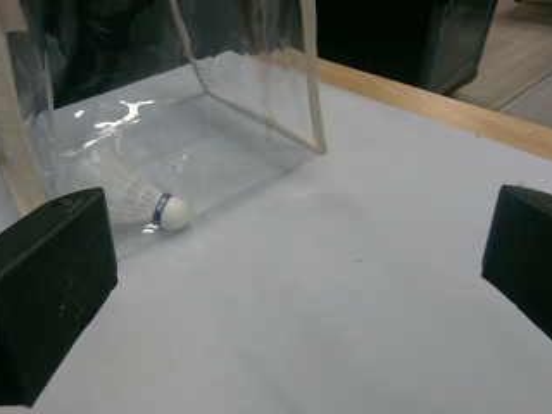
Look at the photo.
[INFO] the spot at [238, 326] camera depth: 8.8 inches
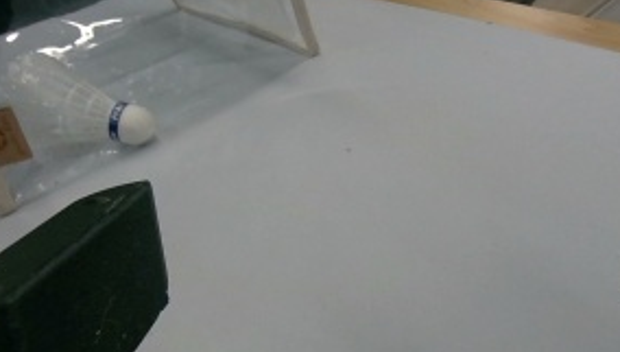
[INFO] the shuttlecock at [77, 108] camera depth: 12.2 inches
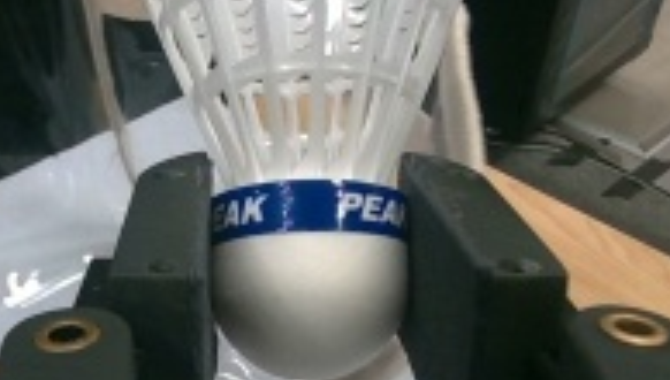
[INFO] the shuttlecock at [305, 81] camera depth: 3.9 inches
